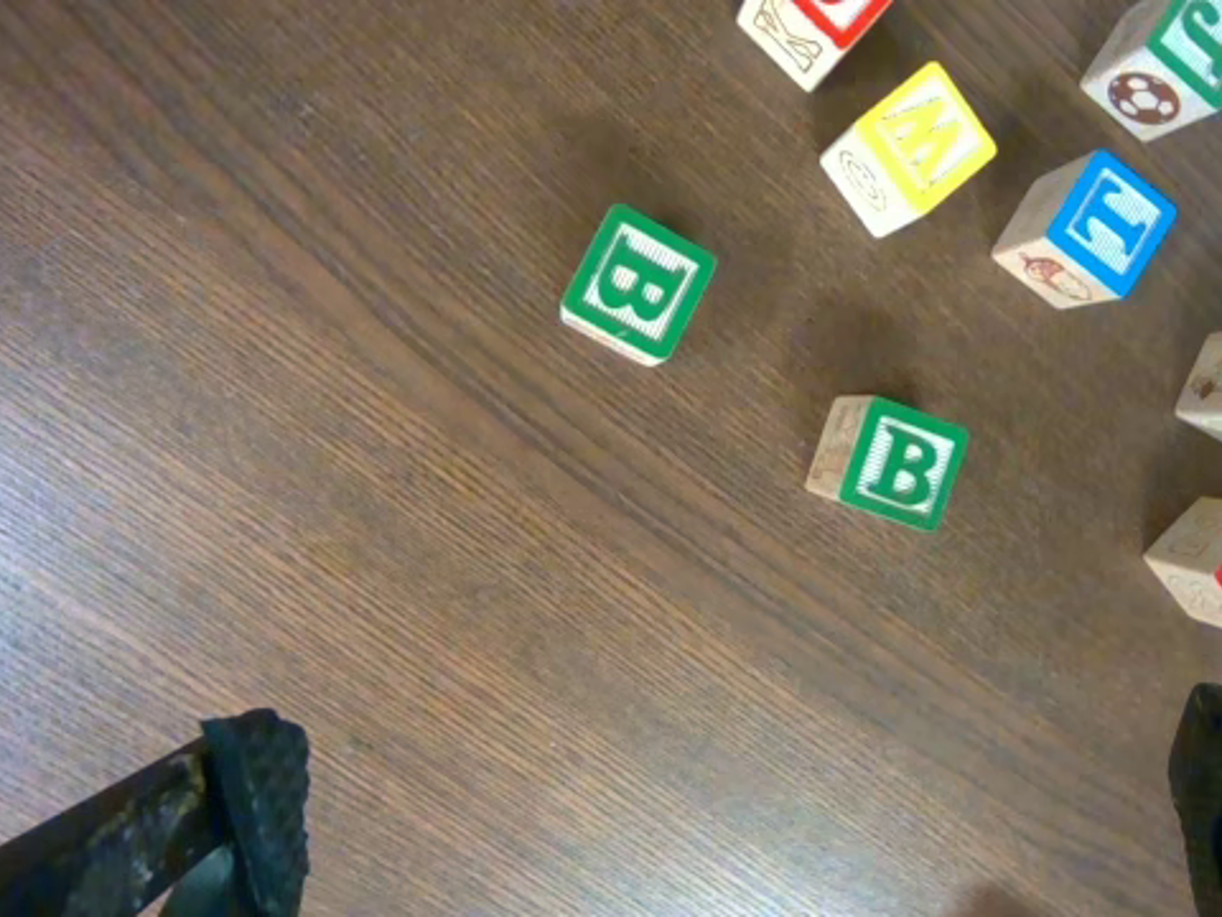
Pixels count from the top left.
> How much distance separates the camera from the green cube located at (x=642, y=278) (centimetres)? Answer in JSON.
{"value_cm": 21}
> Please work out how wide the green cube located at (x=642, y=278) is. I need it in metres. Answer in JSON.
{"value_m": 0.03}
